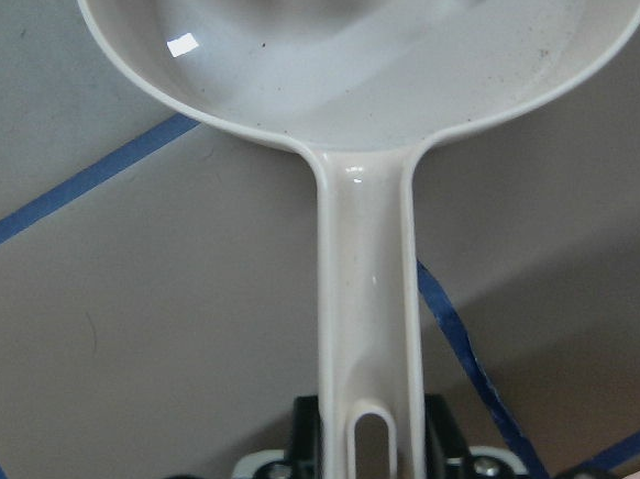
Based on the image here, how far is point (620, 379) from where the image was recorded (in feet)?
0.747

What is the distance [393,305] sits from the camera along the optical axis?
0.152 meters

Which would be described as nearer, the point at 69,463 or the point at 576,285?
the point at 576,285

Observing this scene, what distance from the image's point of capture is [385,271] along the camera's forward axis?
154 mm

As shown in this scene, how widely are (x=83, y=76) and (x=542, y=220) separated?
227mm

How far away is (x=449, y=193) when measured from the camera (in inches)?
9.25

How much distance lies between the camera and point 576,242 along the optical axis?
0.230m

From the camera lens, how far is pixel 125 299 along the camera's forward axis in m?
0.248

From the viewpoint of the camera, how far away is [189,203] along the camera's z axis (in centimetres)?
24.5

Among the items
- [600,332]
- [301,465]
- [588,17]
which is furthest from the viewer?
[600,332]

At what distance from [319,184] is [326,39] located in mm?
100

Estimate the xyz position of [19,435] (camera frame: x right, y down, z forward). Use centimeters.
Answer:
(-15.0, 9.8, 25.5)

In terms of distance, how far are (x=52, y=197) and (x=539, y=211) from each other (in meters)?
0.231

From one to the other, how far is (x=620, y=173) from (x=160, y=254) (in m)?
0.216

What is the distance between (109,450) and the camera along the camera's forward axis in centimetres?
25.1

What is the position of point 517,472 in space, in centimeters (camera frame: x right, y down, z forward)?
(4.7, 5.5, 11.9)

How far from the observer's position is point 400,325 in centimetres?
14.9

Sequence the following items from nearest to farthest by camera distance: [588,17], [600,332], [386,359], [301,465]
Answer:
[301,465], [386,359], [588,17], [600,332]

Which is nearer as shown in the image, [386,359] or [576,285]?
[386,359]

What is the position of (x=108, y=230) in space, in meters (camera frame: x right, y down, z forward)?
(-0.102, -0.004, 0.248)

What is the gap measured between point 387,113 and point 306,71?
4.1cm

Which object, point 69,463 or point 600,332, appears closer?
point 600,332

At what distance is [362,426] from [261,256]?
4.25 inches
